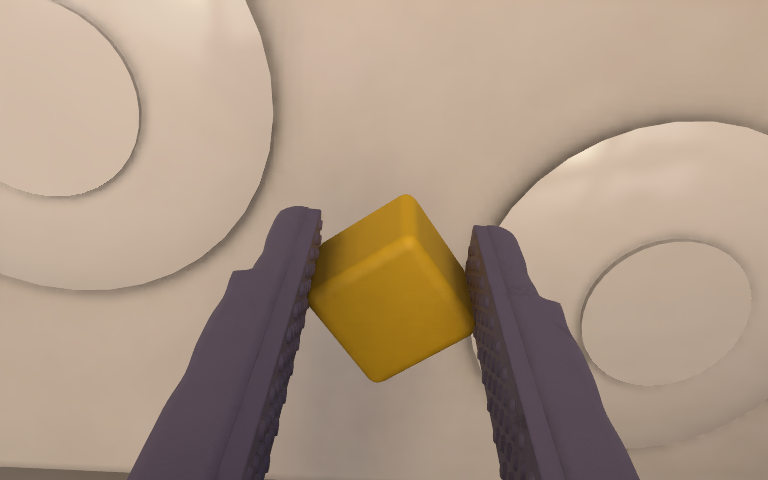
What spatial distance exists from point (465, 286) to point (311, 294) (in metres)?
0.040

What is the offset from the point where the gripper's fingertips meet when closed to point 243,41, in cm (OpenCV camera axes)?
(-7.3, -10.0, 14.6)

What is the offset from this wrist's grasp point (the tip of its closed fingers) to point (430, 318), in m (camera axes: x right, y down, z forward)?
(0.008, 0.016, -0.025)

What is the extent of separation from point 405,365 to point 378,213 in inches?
1.50

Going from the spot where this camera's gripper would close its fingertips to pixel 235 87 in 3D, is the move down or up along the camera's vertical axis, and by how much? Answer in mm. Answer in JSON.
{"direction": "up", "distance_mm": 79}

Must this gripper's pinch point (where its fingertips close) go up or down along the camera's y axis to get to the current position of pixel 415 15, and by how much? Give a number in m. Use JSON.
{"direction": "up", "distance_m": 0.116}

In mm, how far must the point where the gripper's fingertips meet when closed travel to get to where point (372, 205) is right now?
200

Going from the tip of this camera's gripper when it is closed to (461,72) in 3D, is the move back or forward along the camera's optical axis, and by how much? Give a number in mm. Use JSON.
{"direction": "forward", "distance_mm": 168}

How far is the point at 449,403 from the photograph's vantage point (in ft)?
1.408

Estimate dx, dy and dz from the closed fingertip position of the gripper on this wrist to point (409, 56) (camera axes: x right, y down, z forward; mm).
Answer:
(11, -98, 164)

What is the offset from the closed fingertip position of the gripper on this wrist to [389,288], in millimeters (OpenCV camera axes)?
(-2, 9, -28)

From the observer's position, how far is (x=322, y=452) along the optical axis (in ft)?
1.460

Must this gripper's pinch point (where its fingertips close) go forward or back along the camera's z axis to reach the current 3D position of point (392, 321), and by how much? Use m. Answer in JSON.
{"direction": "back", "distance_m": 0.024}

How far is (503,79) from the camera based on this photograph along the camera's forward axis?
13.30 inches

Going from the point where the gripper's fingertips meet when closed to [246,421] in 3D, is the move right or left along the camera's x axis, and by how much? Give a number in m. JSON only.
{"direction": "left", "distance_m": 0.022}

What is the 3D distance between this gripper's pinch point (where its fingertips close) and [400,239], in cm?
3.1

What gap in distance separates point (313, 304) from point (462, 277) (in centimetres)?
4.0

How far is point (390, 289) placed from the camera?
0.460 feet

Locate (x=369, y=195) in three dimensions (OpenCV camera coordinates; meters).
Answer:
(-0.008, -0.026, 0.364)

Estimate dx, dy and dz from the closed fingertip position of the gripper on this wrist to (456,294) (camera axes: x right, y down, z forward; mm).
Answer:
(14, 11, -25)
